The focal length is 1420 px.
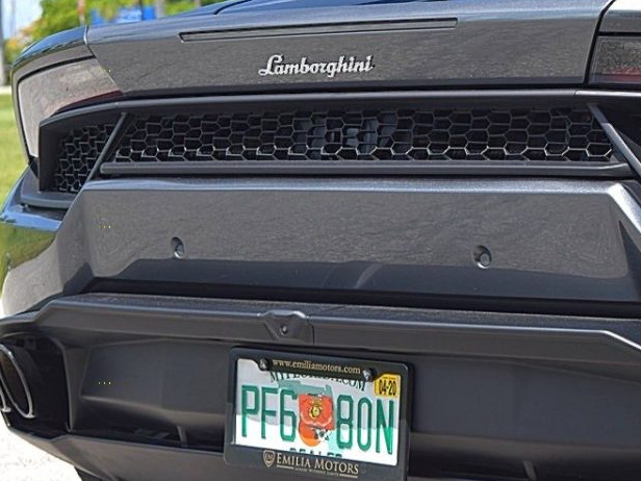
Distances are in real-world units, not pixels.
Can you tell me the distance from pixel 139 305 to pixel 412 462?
648mm

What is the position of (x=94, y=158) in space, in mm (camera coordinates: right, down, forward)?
(-507, -183, 3208)

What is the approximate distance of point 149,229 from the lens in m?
2.89

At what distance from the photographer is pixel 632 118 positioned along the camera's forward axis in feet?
7.76

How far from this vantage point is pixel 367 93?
8.55 feet

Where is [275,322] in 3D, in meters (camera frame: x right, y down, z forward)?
(-0.08, 0.15, 2.63)

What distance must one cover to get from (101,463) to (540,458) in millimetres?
1133

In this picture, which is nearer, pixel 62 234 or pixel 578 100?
pixel 578 100

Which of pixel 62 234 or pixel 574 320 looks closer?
pixel 574 320

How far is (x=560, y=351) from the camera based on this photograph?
2335 millimetres

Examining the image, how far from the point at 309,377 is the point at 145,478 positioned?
636mm

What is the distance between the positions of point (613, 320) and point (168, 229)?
97cm

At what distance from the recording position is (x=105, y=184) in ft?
9.71

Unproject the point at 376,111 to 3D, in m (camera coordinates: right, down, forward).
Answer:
(0.10, -0.24, 2.66)

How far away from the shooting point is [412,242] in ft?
8.25

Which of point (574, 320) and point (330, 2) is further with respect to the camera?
point (330, 2)

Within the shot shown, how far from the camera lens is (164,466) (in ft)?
9.85

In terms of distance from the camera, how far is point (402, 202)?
2.52m

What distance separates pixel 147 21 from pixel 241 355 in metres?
0.78

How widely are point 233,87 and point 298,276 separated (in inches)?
16.2

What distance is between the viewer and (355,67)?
2624 millimetres
